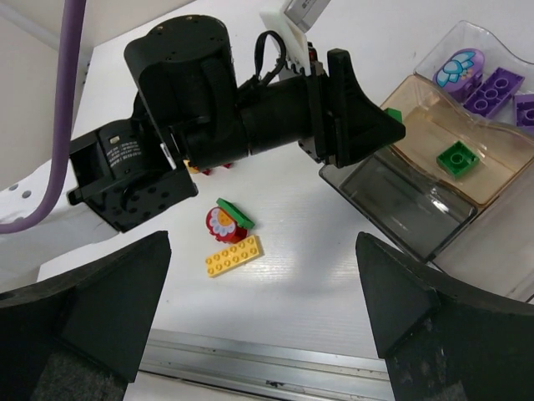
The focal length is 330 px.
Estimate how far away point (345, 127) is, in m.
0.28
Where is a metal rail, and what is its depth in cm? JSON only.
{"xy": [251, 368], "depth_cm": 45.1}
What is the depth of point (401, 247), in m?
0.40
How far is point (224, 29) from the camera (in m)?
0.21
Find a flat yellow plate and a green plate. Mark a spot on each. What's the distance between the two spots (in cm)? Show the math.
Flat yellow plate: at (234, 255), depth ≈ 49.3 cm
Green plate: at (235, 213), depth ≈ 48.6 cm
Offset across the image ≈ 6.3 cm
Depth offset = 49.3 − 48.6 = 0.7 cm
Distance = √(offset across the image² + depth offset²) = √(6.3² + 0.7²) = 6.3 cm
